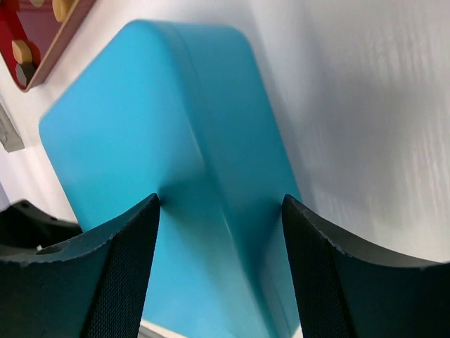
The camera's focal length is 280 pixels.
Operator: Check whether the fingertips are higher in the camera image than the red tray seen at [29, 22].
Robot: No.
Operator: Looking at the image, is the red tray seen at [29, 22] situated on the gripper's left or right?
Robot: Left.
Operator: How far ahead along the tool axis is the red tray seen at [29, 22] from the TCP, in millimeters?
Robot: Roughly 238 millimeters.
